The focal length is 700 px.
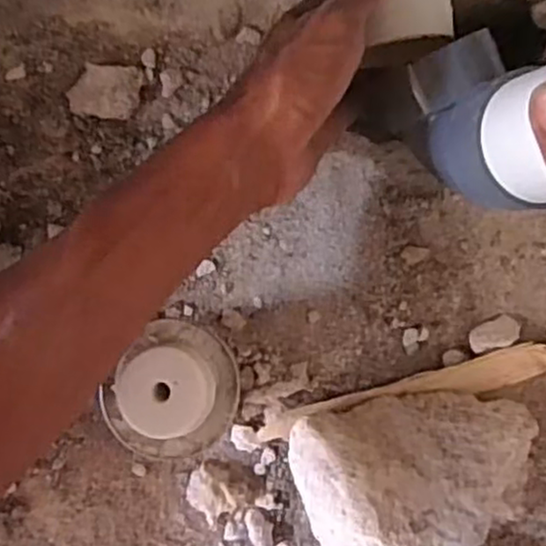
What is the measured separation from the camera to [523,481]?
441mm

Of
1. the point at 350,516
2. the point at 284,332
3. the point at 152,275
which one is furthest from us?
the point at 284,332

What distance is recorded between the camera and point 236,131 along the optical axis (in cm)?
29.6

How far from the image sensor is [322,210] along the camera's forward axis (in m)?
0.41

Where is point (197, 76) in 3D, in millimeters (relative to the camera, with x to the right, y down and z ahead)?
(-42, -108, 374)

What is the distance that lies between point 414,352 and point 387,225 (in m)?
0.08

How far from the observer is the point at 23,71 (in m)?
0.36

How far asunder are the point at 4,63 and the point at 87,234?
15.6 centimetres

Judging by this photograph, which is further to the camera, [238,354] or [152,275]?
[238,354]

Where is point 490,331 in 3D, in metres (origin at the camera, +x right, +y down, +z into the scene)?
(0.126, 0.033, 0.422)

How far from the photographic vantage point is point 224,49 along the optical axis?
1.214ft

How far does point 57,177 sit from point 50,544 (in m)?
0.23

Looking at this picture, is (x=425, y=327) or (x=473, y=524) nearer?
(x=473, y=524)

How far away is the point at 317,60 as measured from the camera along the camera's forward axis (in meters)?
0.30

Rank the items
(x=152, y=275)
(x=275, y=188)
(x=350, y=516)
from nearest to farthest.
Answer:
(x=152, y=275)
(x=275, y=188)
(x=350, y=516)

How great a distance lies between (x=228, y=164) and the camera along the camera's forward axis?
296 millimetres

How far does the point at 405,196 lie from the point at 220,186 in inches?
5.88

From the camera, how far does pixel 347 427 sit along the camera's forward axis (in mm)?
393

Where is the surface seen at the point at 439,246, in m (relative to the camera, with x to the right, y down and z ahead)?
(0.096, -0.017, 0.417)

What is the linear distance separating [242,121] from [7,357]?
0.445 feet

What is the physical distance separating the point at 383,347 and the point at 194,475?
13.6 centimetres

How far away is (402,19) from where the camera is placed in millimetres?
359

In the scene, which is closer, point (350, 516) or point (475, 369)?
point (350, 516)
